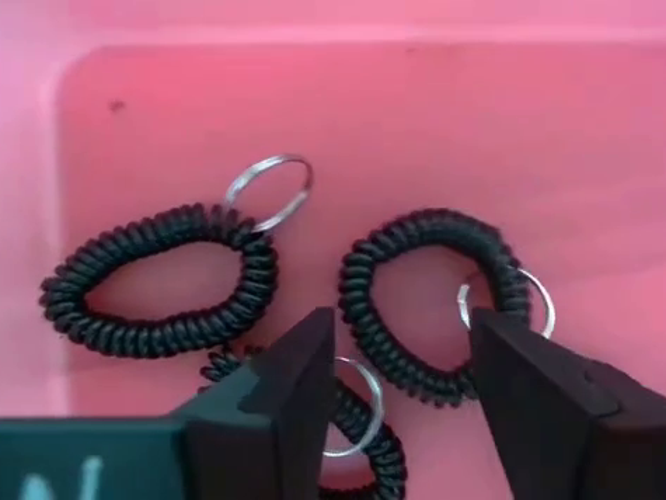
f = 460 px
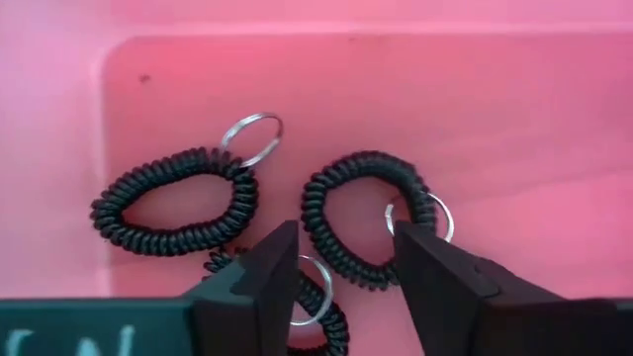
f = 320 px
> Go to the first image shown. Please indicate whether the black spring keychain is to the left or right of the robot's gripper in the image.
Left.
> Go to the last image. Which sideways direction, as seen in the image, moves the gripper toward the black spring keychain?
Left.
